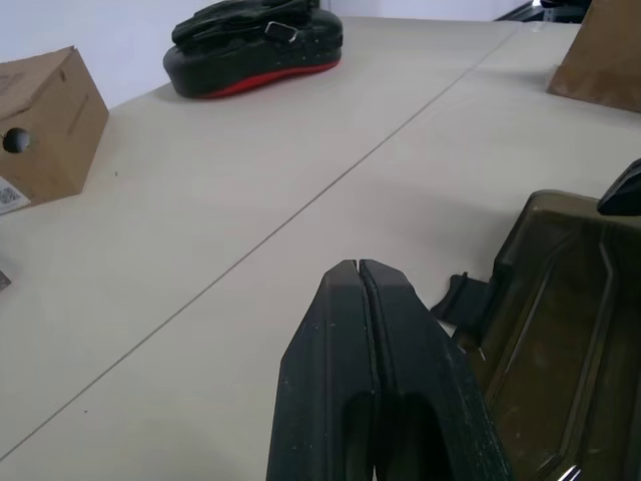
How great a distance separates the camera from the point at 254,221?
291 millimetres

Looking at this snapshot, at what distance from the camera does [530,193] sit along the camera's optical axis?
0.263 m

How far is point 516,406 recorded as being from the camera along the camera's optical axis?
0.157 m

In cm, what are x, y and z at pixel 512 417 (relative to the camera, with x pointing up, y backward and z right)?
(-6.9, -15.4, 7.5)

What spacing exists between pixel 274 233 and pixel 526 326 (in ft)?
0.541

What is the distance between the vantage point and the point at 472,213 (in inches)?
10.10

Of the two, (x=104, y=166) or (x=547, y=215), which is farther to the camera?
(x=104, y=166)

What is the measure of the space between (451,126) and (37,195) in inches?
15.02

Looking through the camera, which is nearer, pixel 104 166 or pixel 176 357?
pixel 176 357

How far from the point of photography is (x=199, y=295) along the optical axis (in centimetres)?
24.2

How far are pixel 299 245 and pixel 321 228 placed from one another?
0.020 metres

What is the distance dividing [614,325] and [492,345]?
56 mm

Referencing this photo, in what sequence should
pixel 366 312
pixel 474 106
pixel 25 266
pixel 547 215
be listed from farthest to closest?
pixel 474 106, pixel 25 266, pixel 547 215, pixel 366 312

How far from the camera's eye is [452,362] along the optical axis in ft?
0.203

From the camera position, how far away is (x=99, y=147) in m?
0.438

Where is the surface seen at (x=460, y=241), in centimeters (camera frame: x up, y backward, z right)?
(0.1, -23.9, 8.4)

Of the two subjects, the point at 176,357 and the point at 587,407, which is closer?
the point at 587,407

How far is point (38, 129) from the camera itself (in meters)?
0.327

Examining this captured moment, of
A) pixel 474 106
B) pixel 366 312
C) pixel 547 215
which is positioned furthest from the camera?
pixel 474 106

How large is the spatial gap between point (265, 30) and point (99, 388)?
423mm

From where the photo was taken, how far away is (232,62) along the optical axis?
0.470m

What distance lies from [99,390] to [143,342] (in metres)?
0.031

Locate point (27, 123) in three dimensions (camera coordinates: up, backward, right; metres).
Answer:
(0.098, -0.321, -0.241)
